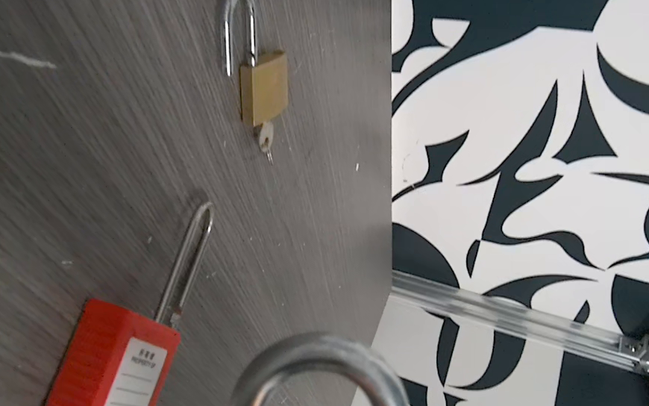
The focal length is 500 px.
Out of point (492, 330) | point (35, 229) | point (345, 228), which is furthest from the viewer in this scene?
point (492, 330)

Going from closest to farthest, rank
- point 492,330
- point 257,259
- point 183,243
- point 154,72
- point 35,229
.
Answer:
1. point 35,229
2. point 154,72
3. point 183,243
4. point 257,259
5. point 492,330

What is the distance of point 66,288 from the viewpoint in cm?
16.9

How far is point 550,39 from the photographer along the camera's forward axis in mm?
506

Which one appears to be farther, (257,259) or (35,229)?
(257,259)

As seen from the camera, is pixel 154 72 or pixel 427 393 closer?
pixel 154 72

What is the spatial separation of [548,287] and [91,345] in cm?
75.6

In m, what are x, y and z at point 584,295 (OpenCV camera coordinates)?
(0.397, 0.137, 0.763)

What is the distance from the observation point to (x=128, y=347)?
0.571 ft

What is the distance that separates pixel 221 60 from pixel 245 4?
1.16 inches

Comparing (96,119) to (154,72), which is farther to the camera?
(154,72)

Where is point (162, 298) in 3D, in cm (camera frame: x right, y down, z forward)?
(-7.4, 4.2, 22.3)

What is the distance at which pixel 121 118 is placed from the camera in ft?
0.596

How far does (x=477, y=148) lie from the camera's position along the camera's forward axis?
635 millimetres

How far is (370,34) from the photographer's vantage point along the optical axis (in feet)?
1.440

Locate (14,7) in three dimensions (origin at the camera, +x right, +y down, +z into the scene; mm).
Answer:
(-82, -47, 139)

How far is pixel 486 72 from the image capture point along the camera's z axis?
55.4 centimetres

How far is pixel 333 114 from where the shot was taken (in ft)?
1.296

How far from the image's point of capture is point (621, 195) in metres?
0.608

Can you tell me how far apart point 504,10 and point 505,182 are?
0.223 meters

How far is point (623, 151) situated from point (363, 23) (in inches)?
13.34

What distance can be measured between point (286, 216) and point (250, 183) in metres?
0.066

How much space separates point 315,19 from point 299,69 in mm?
32
